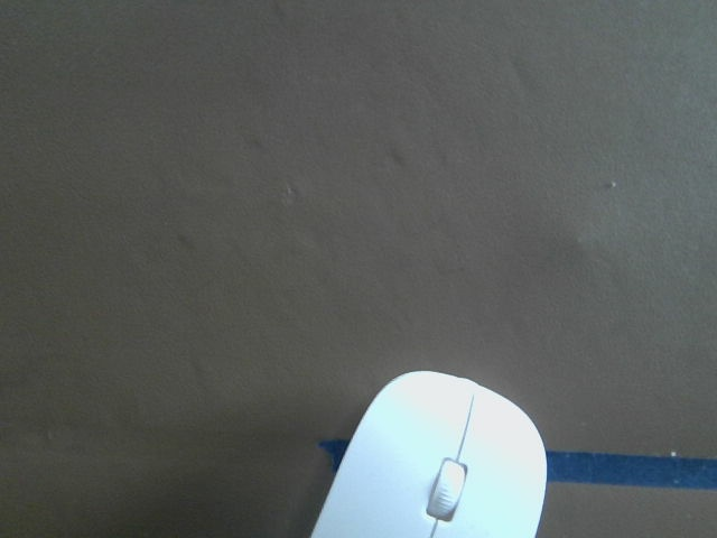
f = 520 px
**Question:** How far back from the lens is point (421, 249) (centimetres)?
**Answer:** around 15.8 centimeters

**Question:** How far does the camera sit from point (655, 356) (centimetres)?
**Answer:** around 16.0 centimeters

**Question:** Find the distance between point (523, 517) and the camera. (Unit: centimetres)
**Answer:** around 13.9 centimeters

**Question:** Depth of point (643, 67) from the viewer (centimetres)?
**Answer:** around 15.5 centimeters

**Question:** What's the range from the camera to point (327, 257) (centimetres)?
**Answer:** around 15.7 centimeters

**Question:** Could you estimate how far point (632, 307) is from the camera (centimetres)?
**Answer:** around 15.9 centimeters

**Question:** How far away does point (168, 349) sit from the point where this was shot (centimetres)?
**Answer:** around 15.8 centimeters

